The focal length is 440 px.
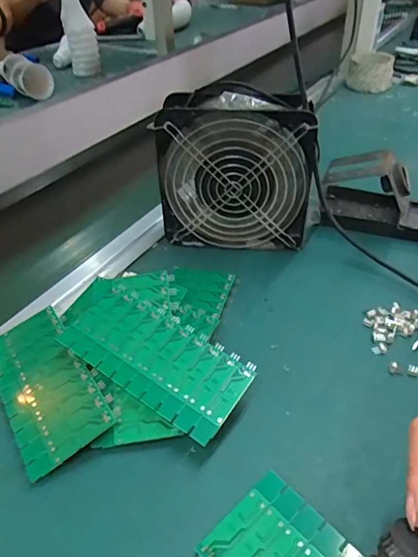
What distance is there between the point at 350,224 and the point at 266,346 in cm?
20.9

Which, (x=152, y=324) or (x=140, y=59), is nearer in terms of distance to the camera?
(x=152, y=324)

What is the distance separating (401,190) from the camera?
1.579 feet

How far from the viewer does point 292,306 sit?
41.2 cm

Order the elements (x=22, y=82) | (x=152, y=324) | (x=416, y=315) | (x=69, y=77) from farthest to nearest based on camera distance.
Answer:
(x=69, y=77) → (x=22, y=82) → (x=416, y=315) → (x=152, y=324)

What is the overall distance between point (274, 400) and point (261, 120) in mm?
244

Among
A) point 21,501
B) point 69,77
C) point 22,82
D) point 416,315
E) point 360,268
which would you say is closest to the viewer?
point 21,501

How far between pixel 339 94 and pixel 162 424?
2.697 ft

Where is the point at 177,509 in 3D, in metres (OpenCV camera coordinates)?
(-0.019, 0.141, 0.271)

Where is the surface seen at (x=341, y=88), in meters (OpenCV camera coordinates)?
(0.284, -0.407, 0.948)

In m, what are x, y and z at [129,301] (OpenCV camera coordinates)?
(-0.064, 0.019, 0.353)

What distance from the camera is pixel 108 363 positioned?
12.65 inches

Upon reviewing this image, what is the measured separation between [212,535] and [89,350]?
151 millimetres

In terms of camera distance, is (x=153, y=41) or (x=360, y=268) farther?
(x=153, y=41)

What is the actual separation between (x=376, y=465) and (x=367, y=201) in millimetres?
356

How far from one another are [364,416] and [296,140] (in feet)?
0.798

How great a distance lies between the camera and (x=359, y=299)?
41.6cm

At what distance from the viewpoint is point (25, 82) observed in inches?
37.15

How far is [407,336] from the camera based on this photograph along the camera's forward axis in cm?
37.7

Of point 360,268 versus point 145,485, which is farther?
point 360,268

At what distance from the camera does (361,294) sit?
0.423 m

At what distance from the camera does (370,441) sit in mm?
300

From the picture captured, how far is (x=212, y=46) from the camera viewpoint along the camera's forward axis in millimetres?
1008
